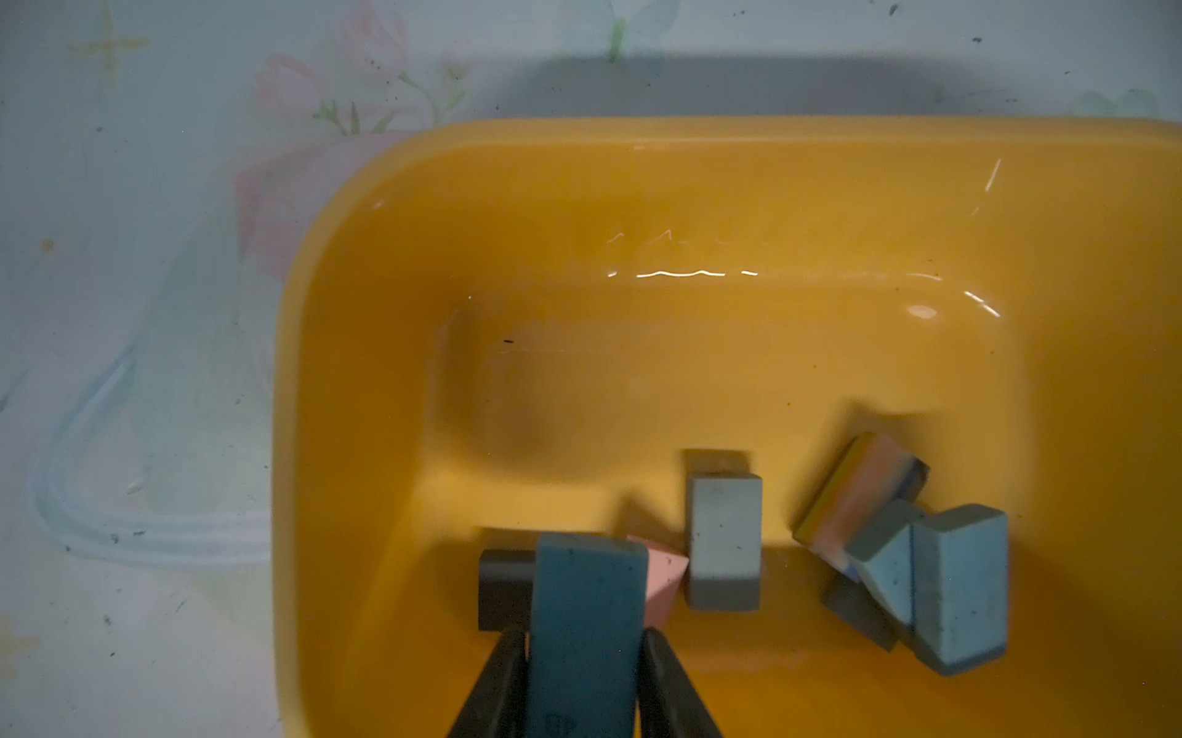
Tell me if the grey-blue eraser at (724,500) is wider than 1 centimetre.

yes

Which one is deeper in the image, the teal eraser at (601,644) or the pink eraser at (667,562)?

the pink eraser

